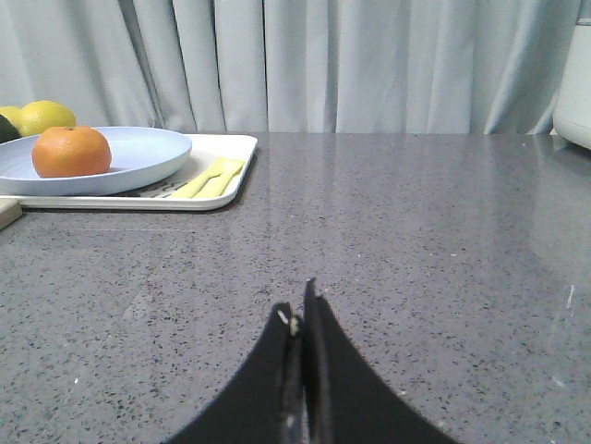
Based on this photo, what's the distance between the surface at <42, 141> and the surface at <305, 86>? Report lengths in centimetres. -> Roughly 41.2cm.
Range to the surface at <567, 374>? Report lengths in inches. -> The camera is 9.4in from the surface at <567, 374>.
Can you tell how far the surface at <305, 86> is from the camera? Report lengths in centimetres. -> The depth is 73.7cm.
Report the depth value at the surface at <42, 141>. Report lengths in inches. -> Somewhere near 17.9in.
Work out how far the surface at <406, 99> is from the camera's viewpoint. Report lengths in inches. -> Roughly 28.6in from the viewpoint.
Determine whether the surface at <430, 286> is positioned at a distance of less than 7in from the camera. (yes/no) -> No.
